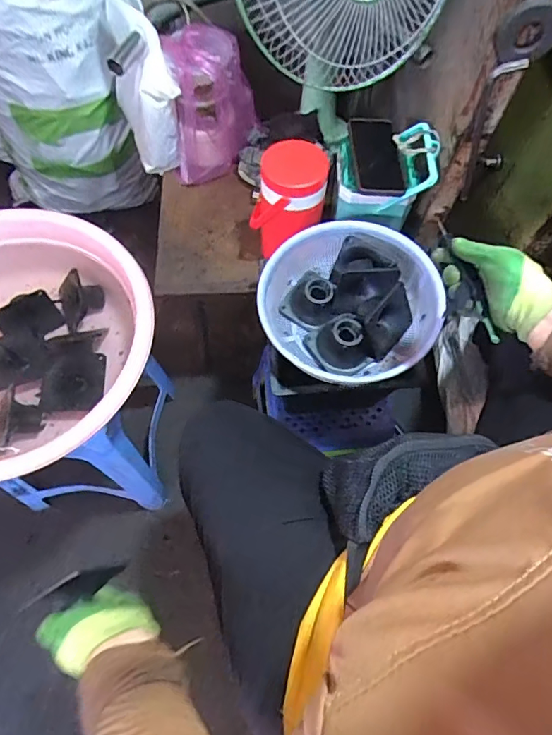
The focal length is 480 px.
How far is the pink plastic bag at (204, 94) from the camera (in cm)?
90.7
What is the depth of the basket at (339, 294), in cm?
71.8
